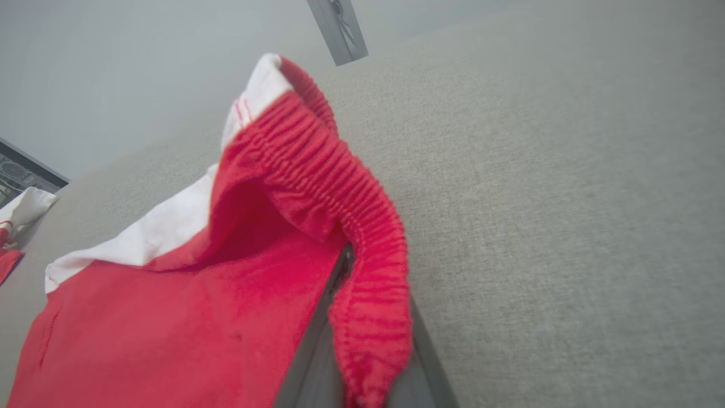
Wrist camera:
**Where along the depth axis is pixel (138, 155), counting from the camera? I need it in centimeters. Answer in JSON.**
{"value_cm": 37.2}

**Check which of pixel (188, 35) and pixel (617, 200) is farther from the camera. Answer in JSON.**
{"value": "pixel (188, 35)"}

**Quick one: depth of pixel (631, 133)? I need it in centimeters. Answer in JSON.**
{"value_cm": 12.7}

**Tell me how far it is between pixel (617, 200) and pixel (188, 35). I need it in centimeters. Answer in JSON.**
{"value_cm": 68.4}

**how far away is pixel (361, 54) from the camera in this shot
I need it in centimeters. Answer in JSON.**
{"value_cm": 54.0}

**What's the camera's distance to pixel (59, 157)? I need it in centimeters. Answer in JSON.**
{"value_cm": 76.0}

